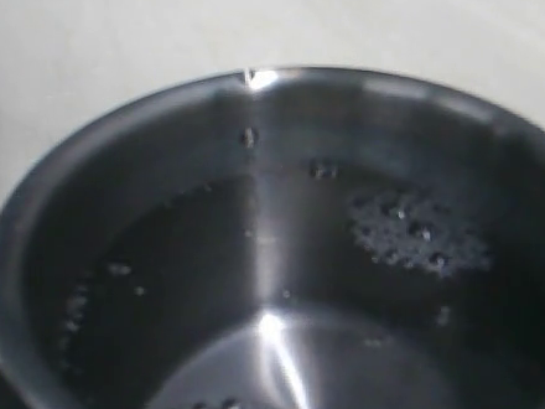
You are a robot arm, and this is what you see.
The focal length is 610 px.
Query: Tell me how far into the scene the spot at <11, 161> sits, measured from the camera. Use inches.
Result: The spot at <11, 161> sits about 8.8 in away.
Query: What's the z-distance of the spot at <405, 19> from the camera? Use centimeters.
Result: Close to 32.3 cm.
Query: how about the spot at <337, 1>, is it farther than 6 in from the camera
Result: Yep
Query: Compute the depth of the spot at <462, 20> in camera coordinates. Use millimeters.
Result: That's 321 mm.
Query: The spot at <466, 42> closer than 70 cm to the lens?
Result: Yep
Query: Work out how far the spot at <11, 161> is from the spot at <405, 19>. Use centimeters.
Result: About 21.1 cm.
